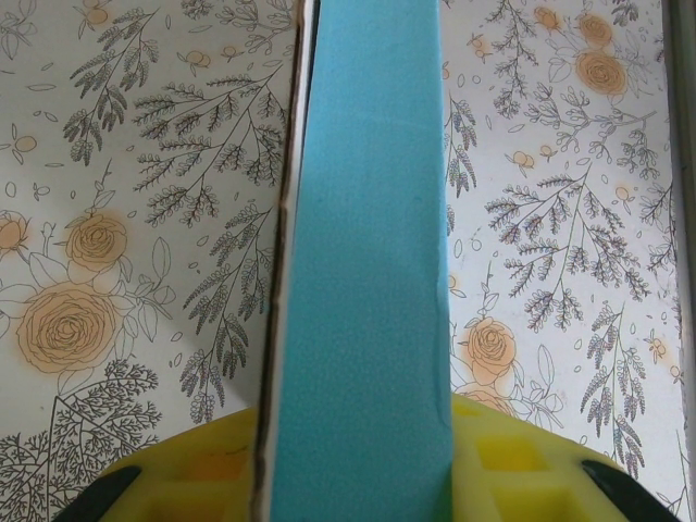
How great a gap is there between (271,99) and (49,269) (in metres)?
0.143

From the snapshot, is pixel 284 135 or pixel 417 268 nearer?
pixel 417 268

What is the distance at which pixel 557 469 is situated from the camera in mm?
61

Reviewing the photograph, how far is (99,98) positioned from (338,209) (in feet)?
0.709

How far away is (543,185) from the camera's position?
0.839 feet

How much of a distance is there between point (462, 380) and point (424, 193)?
0.155 meters

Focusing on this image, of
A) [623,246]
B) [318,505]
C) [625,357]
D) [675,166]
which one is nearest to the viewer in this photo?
[318,505]

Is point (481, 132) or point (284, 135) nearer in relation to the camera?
point (284, 135)

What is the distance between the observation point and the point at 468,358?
0.696 feet

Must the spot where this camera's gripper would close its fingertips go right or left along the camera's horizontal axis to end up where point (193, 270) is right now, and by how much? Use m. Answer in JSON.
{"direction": "left", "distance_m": 0.078}

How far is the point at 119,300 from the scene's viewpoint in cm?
19.3

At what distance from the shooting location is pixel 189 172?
220mm

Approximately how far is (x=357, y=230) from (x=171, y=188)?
0.173m

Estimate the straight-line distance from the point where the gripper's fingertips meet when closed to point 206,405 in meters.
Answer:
0.116

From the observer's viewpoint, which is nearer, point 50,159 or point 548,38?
point 50,159

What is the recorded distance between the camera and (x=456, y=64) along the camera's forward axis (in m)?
0.276

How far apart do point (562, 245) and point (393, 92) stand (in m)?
0.199

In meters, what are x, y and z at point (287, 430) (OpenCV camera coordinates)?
(-0.010, 0.025, 0.063)

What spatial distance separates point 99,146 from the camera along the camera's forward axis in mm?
216

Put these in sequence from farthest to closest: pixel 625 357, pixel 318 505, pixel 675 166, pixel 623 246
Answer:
pixel 675 166
pixel 623 246
pixel 625 357
pixel 318 505

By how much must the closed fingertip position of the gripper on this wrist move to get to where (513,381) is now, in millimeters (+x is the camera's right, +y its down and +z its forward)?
(80, 26, 119)

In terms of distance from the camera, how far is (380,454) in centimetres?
6.3

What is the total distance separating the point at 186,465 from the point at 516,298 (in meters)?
0.197

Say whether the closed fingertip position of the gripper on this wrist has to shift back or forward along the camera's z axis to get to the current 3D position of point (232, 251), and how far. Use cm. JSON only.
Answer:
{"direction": "forward", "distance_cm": 11.6}

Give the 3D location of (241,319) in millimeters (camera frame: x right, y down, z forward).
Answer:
(-52, 27, 200)

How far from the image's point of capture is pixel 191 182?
218 millimetres

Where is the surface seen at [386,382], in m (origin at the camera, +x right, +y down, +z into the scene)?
(0.005, 0.019, 0.066)
